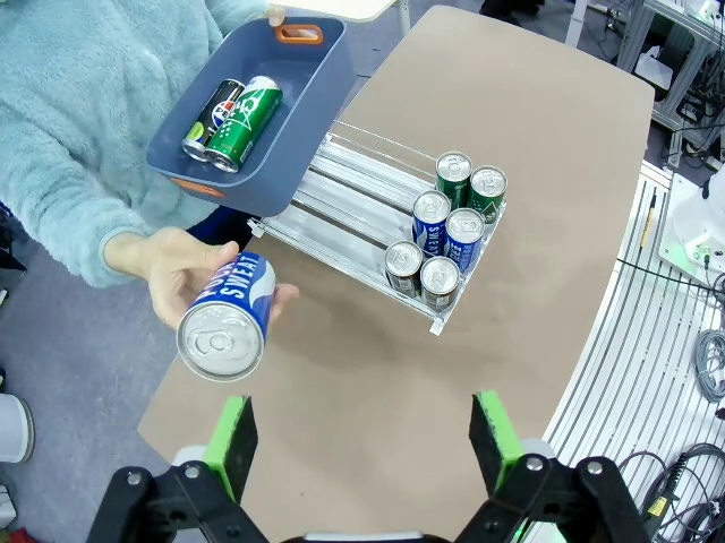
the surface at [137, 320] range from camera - 66.8 inches
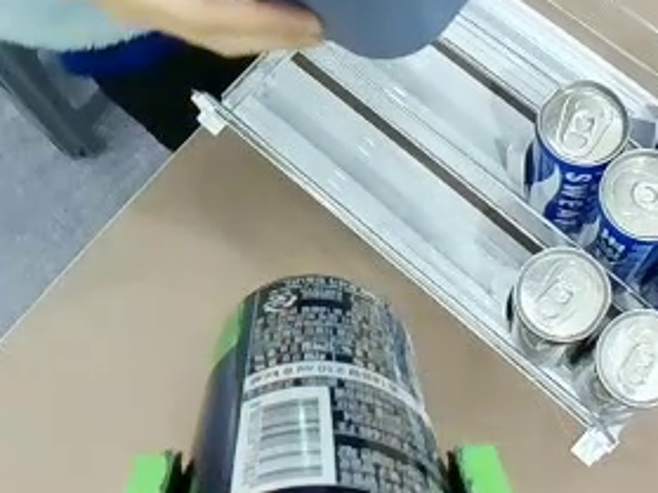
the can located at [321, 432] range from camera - 5.1 inches
